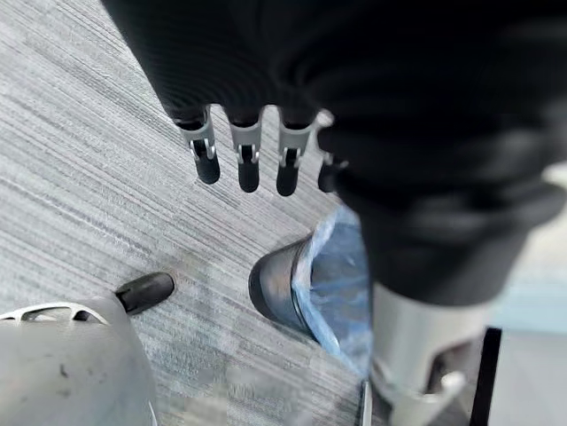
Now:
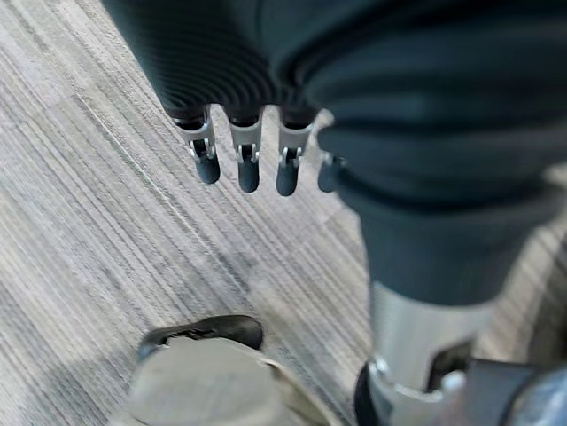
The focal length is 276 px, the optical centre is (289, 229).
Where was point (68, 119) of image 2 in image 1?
out of view
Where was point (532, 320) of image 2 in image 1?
hidden
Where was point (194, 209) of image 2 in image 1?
[77, 203]
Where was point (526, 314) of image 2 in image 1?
hidden
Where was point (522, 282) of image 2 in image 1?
hidden
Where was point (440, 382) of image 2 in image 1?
on the gripper
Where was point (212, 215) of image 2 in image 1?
[96, 204]
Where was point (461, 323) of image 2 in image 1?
on the gripper
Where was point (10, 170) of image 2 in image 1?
out of view
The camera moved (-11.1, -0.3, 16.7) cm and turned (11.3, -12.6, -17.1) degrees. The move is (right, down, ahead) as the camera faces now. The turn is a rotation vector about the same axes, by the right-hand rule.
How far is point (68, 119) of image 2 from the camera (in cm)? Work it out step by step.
In image 1: out of view, so can't triangulate
Estimated depth: about 43.3 cm
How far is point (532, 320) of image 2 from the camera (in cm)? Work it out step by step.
In image 1: hidden, so can't triangulate
Estimated depth: about 55.6 cm
